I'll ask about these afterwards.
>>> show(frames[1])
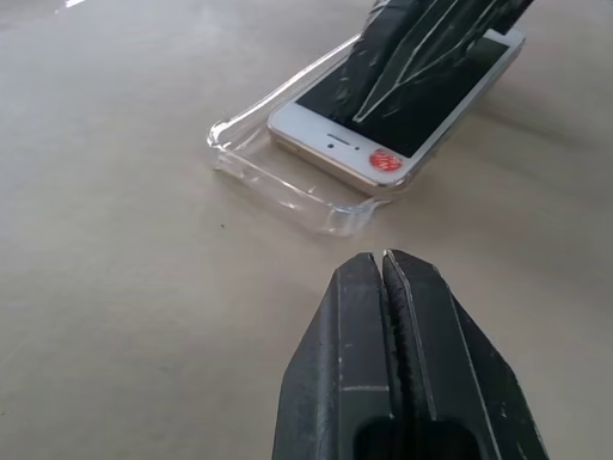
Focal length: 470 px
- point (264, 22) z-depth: 8.3 inches.
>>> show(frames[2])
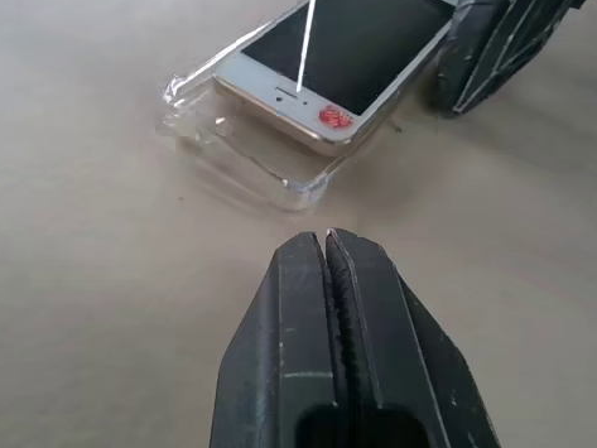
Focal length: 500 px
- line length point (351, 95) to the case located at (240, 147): 1.6 inches.
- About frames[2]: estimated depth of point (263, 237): 5.2 inches.
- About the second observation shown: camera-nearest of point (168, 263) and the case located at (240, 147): Point (168, 263).
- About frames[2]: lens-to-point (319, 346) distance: 2.5 inches.
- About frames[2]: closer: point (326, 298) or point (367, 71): Point (326, 298).
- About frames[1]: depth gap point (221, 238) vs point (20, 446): 1.6 inches.
